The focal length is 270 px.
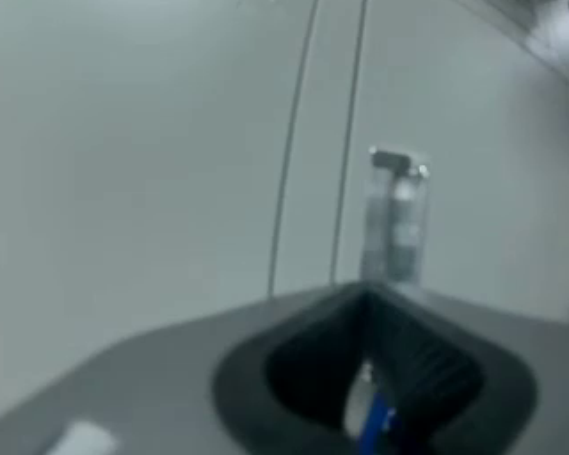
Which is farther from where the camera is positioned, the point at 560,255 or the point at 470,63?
the point at 560,255

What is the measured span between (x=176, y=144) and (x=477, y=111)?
0.198m

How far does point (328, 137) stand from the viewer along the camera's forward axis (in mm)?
131

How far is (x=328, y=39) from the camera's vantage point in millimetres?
123

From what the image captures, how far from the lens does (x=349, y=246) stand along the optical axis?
0.462 feet

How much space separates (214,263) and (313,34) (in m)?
0.128

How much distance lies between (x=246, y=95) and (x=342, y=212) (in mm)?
76

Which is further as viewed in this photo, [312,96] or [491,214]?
[491,214]

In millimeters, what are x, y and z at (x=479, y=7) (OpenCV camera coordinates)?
(166, -190, 141)

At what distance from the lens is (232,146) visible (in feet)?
0.404

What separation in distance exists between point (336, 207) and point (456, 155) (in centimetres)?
9.4

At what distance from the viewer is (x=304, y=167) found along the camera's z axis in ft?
0.430

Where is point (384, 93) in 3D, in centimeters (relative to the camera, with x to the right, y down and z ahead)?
(5.6, -7.7, 13.4)

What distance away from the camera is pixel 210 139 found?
0.397 feet

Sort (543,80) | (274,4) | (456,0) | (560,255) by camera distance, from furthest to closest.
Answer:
(560,255)
(543,80)
(456,0)
(274,4)

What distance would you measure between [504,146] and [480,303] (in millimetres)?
127

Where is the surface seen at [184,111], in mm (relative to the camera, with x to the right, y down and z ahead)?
(-48, -50, 117)

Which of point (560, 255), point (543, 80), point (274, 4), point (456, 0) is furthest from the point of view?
point (560, 255)

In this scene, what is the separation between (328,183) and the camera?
134 mm

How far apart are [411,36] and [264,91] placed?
11.1 centimetres

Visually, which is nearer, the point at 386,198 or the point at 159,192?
the point at 159,192

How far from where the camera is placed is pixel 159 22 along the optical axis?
10.7cm

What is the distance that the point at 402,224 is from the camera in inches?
5.80
